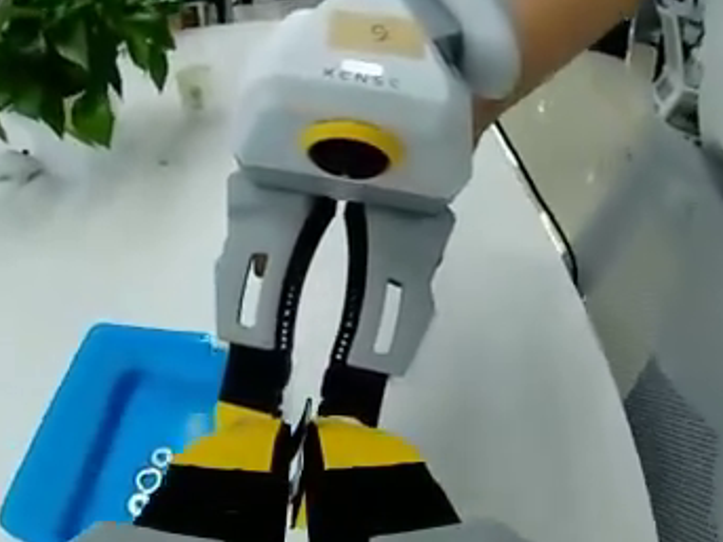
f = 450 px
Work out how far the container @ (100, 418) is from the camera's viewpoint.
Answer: 26.5 cm
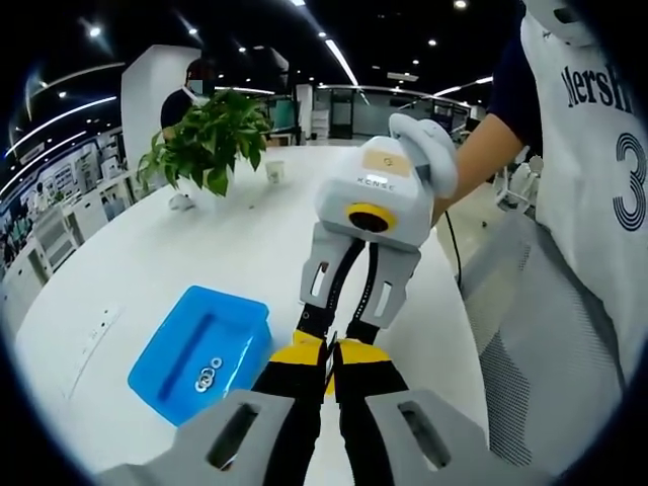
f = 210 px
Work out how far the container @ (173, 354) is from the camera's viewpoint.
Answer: 18.7 cm
